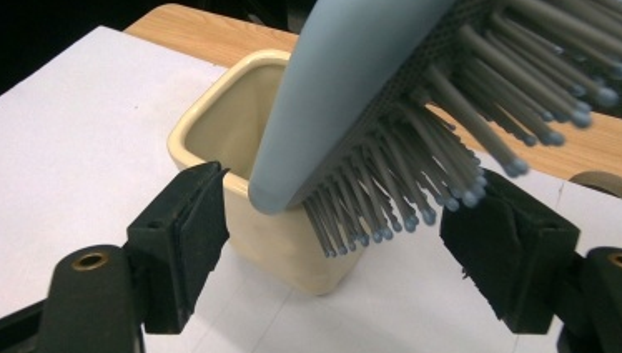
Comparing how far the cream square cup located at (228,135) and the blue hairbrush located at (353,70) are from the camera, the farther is the cream square cup.
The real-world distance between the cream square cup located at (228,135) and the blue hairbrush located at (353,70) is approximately 148 mm.
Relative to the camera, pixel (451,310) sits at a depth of 205 mm.
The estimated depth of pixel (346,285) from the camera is 220 mm.
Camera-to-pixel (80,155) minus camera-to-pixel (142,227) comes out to 247 mm.
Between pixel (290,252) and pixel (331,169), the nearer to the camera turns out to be pixel (331,169).
